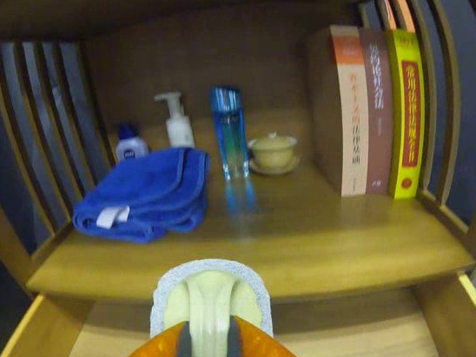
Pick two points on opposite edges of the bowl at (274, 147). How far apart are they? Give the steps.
Real size ≈ 8.0 cm
Edges: (249, 146), (293, 155)
Size in pixels = sqrt((293 - 249)^2 + (155 - 146)^2) = 45 px
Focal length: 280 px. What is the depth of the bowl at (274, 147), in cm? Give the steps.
Distance = focal length * real size / size in pixels = 280 * 8.0 / 45 = 49.8 cm
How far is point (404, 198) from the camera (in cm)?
36.4
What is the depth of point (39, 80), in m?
0.357
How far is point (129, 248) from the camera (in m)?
0.361
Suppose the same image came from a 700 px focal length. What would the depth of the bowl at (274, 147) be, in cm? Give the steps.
Distance = focal length * real size / size in pixels = 700 * 8.0 / 45 = 124.4 cm
